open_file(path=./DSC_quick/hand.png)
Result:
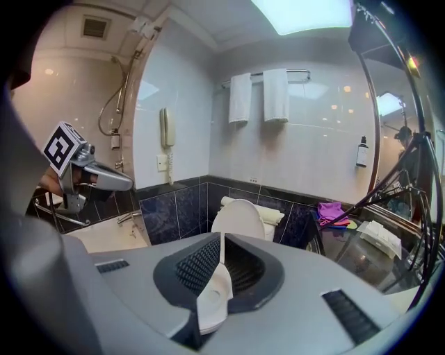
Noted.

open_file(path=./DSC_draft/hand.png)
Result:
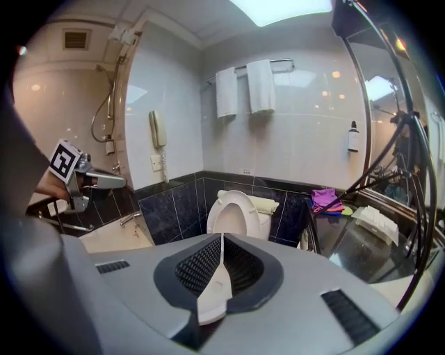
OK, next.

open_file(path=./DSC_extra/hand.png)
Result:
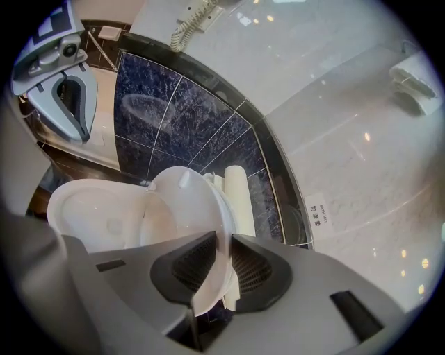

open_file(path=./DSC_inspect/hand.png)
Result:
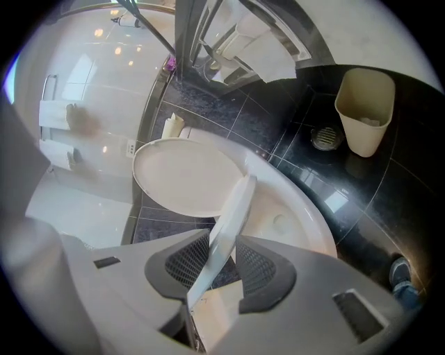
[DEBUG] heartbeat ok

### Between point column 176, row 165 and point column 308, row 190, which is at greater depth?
point column 308, row 190

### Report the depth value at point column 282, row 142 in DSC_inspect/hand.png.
about 28.3 inches

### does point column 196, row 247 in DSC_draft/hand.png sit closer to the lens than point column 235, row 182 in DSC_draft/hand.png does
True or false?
true

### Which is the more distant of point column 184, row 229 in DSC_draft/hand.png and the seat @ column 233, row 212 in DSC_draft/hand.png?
point column 184, row 229 in DSC_draft/hand.png

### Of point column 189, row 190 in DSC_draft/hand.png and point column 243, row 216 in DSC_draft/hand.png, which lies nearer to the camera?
point column 243, row 216 in DSC_draft/hand.png

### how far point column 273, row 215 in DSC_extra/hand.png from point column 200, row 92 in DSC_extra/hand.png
about 18.0 inches

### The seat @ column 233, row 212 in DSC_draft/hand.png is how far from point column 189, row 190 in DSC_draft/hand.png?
about 16.1 inches

